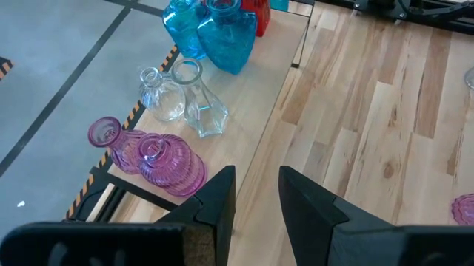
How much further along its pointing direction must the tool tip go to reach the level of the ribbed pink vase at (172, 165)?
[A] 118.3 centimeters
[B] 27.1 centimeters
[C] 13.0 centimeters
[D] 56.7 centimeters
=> C
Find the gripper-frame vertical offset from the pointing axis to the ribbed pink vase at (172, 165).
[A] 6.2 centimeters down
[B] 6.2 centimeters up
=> A
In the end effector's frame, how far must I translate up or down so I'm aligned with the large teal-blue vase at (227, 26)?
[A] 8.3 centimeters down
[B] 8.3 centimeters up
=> B
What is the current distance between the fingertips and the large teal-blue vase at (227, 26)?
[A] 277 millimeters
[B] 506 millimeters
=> A
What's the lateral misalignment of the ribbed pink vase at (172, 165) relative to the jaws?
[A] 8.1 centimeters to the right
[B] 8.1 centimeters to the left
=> B
